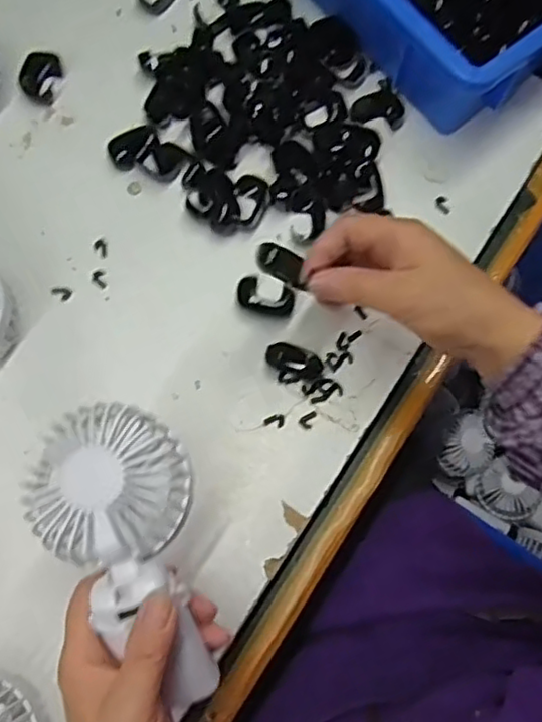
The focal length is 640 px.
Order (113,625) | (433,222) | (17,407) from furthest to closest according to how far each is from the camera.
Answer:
(433,222)
(17,407)
(113,625)

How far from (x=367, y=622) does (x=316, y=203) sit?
344mm

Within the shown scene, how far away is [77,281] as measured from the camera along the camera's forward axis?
49.9 centimetres

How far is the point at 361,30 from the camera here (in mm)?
546

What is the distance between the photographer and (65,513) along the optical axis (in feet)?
1.026

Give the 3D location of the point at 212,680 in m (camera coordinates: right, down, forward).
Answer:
(-0.033, 0.179, 0.344)

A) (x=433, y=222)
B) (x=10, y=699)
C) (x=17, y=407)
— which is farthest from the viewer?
(x=433, y=222)

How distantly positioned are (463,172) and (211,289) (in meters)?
0.223

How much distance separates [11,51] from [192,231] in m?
0.236

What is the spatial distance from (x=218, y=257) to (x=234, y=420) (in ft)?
0.418

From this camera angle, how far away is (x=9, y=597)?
0.425 metres

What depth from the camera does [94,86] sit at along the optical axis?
555 mm

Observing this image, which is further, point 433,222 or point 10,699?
point 433,222

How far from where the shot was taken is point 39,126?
0.550 m

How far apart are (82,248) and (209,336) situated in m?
0.125

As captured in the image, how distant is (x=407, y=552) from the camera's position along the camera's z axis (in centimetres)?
56.0

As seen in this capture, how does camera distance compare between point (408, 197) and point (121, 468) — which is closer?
point (121, 468)

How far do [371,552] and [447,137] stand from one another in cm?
35.8

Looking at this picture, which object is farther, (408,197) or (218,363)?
(408,197)

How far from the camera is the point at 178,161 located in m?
0.526

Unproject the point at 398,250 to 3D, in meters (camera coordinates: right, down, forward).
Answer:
(0.075, -0.064, 0.387)

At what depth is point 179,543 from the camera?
1.439 feet

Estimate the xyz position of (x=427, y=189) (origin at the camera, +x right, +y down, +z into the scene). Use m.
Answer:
(0.125, -0.136, 0.532)
